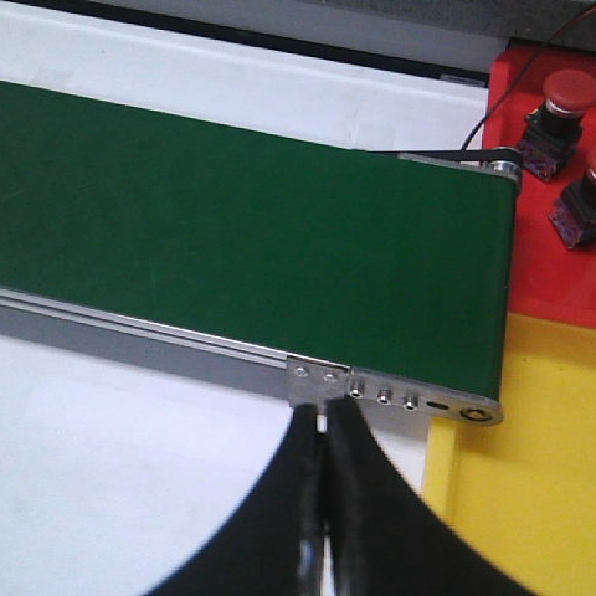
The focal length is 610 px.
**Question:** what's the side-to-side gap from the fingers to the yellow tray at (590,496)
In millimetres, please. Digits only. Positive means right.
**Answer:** +149

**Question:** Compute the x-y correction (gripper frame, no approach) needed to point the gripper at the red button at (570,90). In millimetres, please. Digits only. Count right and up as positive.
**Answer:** (+163, +47)

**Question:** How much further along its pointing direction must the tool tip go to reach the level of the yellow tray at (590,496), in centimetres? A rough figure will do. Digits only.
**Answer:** 19

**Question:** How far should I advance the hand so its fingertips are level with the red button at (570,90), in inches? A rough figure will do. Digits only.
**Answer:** 13

